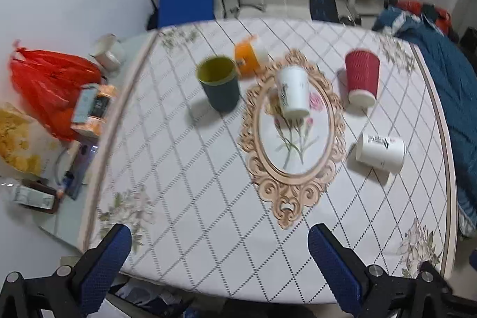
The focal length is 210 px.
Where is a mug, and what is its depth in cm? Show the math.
Pixel: (216, 73)
Opposite edges: (204, 92), (238, 75)
Size in the image = sqrt((238 - 204)^2 + (92 - 75)^2) = 38 px
Actual size ≈ 6.6 cm
Distance = focal length * actual size / size in the image = 210 * 6.6 / 38 = 36.5 cm
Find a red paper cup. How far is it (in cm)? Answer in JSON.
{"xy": [362, 64], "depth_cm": 33.7}
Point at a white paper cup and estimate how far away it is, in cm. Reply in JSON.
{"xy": [381, 152], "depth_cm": 29.3}
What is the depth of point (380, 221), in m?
0.308
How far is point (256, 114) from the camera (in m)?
0.426
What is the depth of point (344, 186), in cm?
34.7
